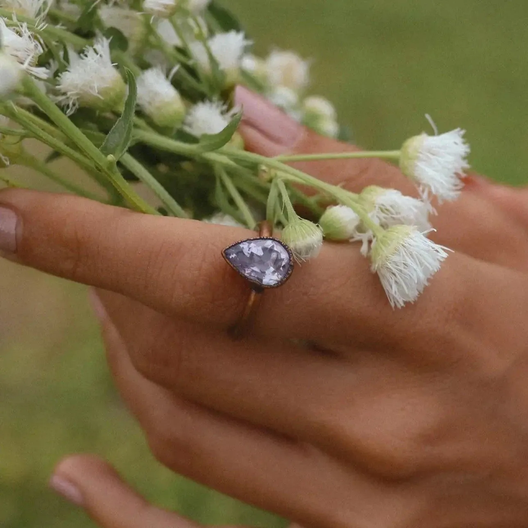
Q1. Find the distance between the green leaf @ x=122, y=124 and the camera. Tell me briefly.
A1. 146 mm or so.

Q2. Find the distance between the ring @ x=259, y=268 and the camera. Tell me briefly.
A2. 148 mm or so.

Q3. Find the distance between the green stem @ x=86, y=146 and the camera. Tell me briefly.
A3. 145 mm or so.

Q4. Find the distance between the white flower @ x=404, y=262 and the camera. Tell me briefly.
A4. 155 mm or so.

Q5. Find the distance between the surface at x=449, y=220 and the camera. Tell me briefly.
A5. 198 mm or so.

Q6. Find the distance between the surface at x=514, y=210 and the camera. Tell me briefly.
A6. 213 mm or so.

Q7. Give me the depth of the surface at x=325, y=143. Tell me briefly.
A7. Somewhere near 188 mm.

